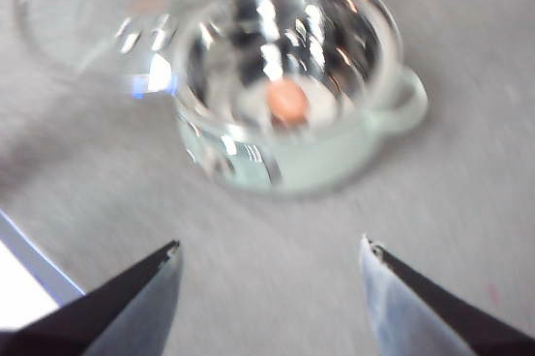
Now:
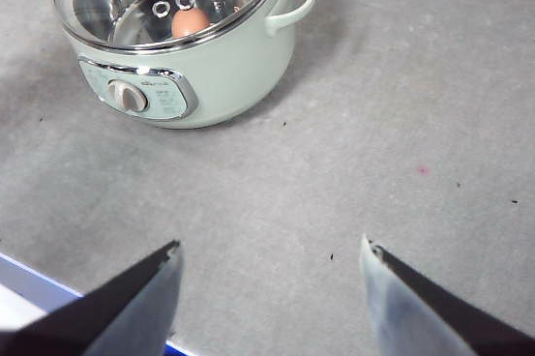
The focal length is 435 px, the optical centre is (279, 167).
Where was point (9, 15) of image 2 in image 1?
[113, 31]
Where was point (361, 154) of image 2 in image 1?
[432, 260]
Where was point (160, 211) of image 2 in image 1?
[221, 271]
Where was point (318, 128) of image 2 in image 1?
[392, 220]
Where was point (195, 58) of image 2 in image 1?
[290, 150]
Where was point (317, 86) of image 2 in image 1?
[399, 173]
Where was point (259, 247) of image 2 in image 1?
[312, 336]
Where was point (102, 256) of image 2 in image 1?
hidden
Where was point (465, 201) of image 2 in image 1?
hidden
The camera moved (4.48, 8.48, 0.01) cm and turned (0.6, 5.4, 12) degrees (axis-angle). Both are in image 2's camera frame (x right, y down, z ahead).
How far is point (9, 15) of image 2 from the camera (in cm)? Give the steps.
In image 1: (113, 31)
Lens distortion: small
Without the rotation = (113, 31) rotated by (-0.6, -5.4, -12) degrees = (39, 73)
Disparity in y = 73 - 15 = 58 px
Pixels from centre = 73 - 167 = -94 px
Depth = (focal length · move down - pixels from centre · move ahead) / disparity = (435 · 8.48 - (-94) · 0.01) / 58 = (3688.8 - (-0.94)) / 58 = 3689.74 / 58 = 63.6 cm
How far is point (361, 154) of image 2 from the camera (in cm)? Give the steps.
In image 1: (432, 260)
Lens distortion: small
Without the rotation = (432, 260) rotated by (-0.6, -5.4, -12) degrees = (404, 233)
Disparity in y = 233 - 154 = 79 px
Pixels from centre = 233 - 167 = 66 px
Depth = (focal length · move down - pixels from centre · move ahead) / disparity = (435 · 8.48 - 66 · 0.01) / 79 = (3688.8 - 0.66) / 79 = 3688.14 / 79 = 46.7 cm
